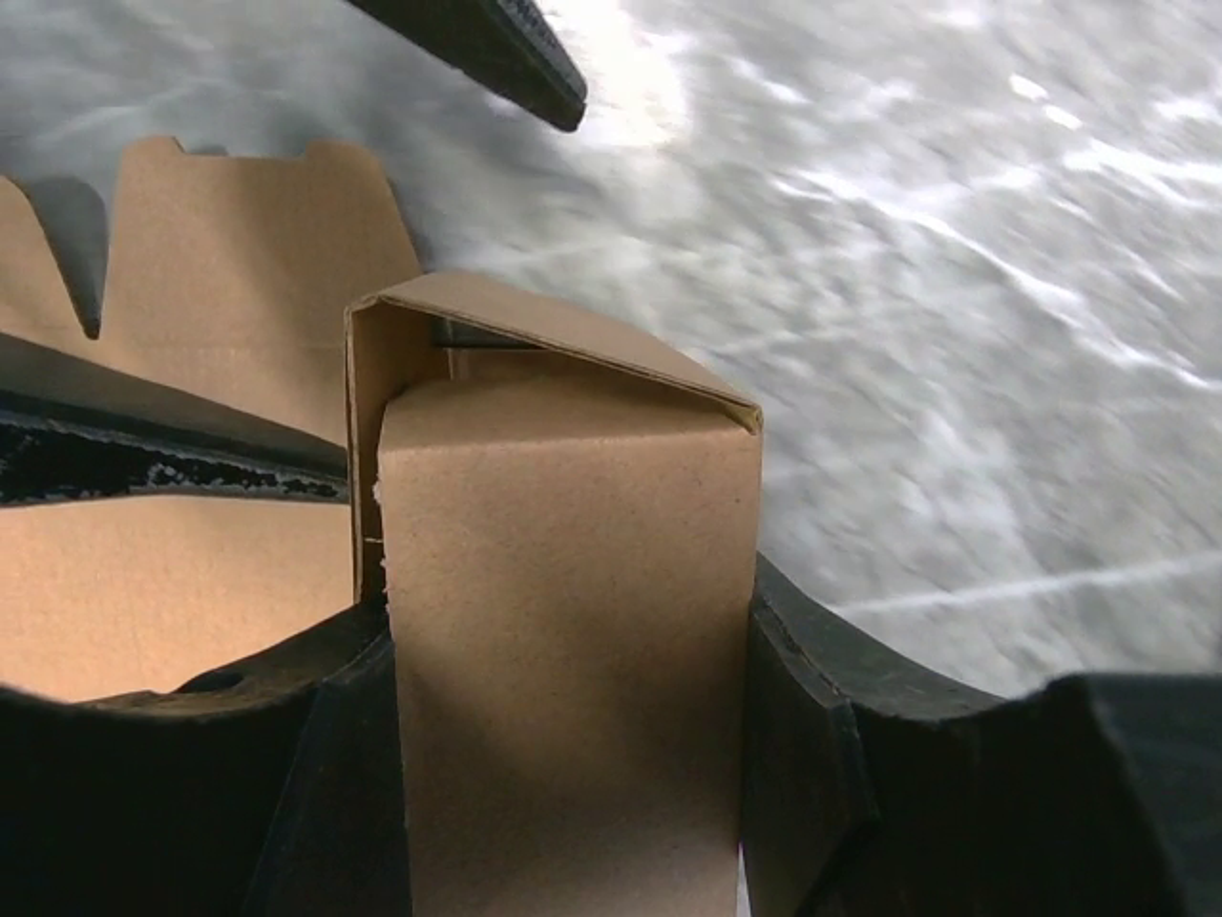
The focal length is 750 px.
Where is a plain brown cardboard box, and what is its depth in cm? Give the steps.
Location: (558, 497)
Opposite edges: (388, 596), (749, 596)
Span in pixels = 749 - 388 = 361 px
Physical span: about 4.8 cm
Distance = focal length * physical span / span in pixels = 750 * 4.8 / 361 = 10.0 cm
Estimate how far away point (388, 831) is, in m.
0.086
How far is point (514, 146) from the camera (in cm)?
17.8
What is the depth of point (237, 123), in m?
0.178
